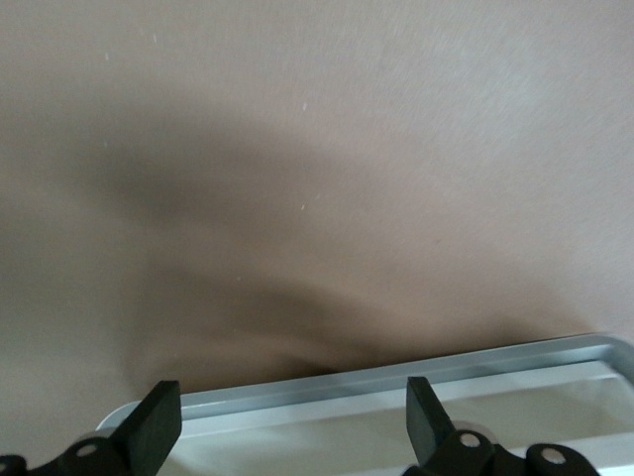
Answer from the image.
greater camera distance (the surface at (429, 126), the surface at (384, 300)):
the surface at (384, 300)
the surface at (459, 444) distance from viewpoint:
0.10 m
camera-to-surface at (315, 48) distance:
0.16 m
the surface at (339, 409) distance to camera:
0.19 m
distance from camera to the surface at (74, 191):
0.18 m
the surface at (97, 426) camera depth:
0.23 m
